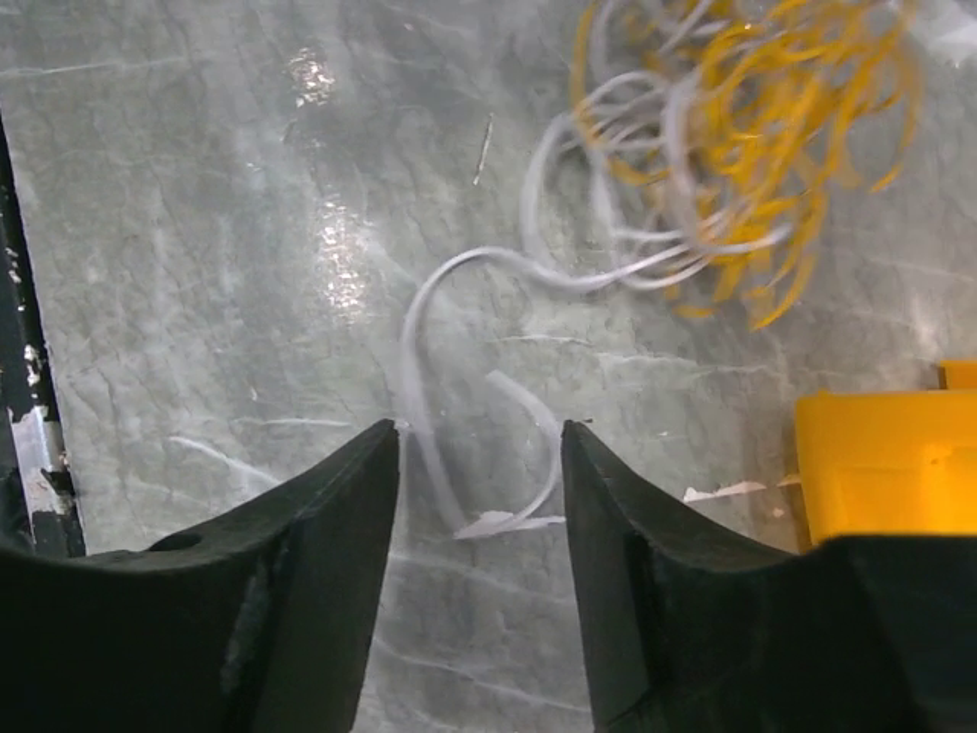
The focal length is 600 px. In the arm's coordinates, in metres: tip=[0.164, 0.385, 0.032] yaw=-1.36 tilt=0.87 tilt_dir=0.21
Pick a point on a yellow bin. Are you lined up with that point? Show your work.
Yellow bin: pixel (887, 458)
Going straight down, the gripper lands at: (481, 430)
Error right in the picture: about 0.087 m
Error up in the picture: about -0.001 m
Picture right, in the arm's axes = (cos(yaw), sin(yaw)) = (cos(-1.36), sin(-1.36)) = (0.209, -0.978)
Picture up, in the arm's axes = (-sin(yaw), cos(yaw)) = (0.978, 0.209)
Move = error right * picture right + error up * picture up = 0.087 * (0.209, -0.978) + (-0.001) * (0.978, 0.209) = (0.017, -0.085) m
New position = tip + move = (0.164, 0.385) + (0.017, -0.085) = (0.181, 0.300) m
Length of the move = sqrt(0.017^2 + (-0.085)^2) = 0.087 m
Lined up (within 0.02 m)? 0.087 >= 0.02, so no
